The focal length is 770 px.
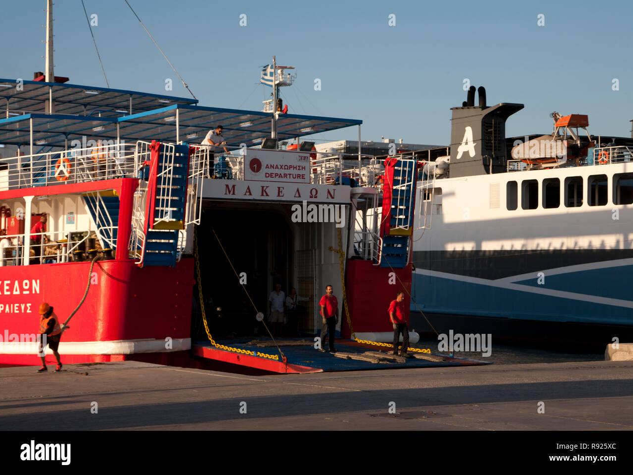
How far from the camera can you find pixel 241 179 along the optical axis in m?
20.0

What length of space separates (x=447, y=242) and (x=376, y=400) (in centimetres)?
2163

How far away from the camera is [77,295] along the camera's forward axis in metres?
18.6

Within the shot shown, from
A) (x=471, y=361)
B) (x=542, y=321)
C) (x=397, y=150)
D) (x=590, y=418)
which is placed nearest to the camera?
(x=590, y=418)

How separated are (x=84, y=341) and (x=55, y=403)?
703 centimetres

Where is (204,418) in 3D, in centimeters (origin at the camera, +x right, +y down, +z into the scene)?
(-143, 232, 989)

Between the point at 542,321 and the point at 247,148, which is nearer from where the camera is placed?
the point at 247,148

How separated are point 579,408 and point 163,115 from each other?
48.8ft

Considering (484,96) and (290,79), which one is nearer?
(484,96)

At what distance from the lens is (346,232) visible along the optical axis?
2173 centimetres

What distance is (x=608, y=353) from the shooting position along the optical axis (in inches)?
814

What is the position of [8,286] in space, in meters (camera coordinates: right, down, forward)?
(-8.20, 1.30, 20.52)

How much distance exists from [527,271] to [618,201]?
161 inches

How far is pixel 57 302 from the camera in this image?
1909 cm

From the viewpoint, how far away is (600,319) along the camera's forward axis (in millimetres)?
26493

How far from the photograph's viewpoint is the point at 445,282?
32550 mm

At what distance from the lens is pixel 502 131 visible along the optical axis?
108 feet

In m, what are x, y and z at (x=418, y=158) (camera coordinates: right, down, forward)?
(5.70, -4.41, 43.11)

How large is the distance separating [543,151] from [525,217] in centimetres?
279

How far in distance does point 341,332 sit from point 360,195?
3870mm

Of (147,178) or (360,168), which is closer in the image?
(147,178)

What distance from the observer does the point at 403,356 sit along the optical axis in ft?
58.2

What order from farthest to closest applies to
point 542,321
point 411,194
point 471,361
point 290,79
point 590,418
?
1. point 290,79
2. point 542,321
3. point 411,194
4. point 471,361
5. point 590,418
